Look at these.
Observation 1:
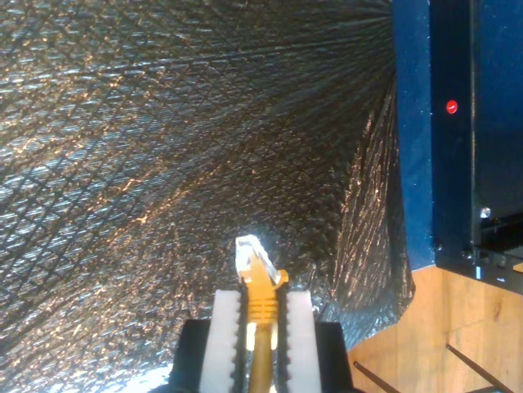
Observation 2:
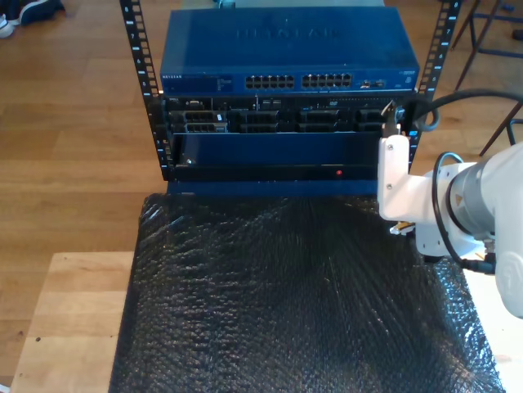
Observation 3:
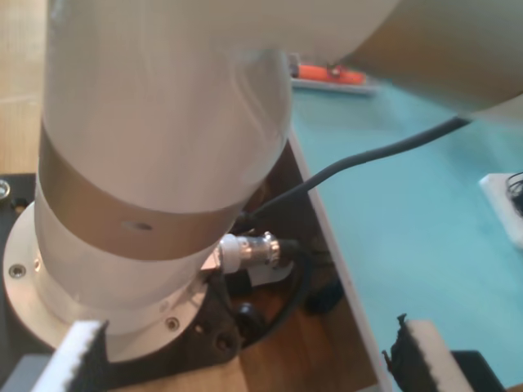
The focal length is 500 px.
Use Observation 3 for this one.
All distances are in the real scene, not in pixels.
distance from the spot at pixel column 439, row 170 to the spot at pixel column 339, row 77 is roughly 5.8in
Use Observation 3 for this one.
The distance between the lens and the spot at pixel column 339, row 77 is 18.9in.
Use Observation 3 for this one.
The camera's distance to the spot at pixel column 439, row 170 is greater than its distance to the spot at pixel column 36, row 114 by 6.4in.
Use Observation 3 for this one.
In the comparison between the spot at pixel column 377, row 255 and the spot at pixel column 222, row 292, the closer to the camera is the spot at pixel column 222, row 292.
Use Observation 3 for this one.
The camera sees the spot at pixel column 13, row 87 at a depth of 14.4in.
